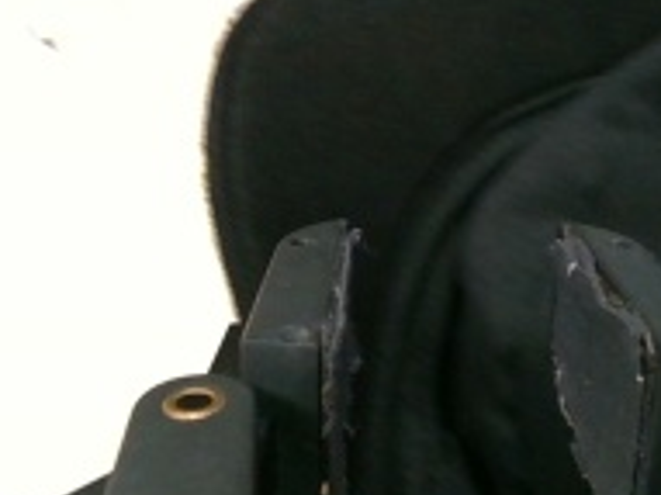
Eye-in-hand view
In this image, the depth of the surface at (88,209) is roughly 24.6 cm.
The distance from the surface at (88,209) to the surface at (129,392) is 6.9 cm.
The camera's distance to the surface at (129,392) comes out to 20.7 cm.
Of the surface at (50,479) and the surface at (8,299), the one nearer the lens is the surface at (50,479).
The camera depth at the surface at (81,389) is 21.0 cm.
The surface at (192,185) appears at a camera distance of 24.5 cm.
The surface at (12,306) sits 23.0 cm from the camera.
